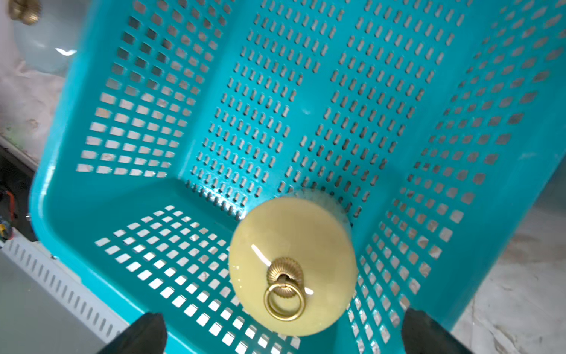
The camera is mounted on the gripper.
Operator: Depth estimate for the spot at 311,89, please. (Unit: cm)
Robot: 23.2 cm
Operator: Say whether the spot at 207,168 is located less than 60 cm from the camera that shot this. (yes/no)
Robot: yes
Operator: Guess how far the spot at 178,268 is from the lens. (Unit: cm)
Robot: 19.0 cm
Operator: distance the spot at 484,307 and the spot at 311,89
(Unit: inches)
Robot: 8.9 in
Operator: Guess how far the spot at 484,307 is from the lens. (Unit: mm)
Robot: 208 mm
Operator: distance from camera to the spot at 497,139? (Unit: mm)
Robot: 131 mm
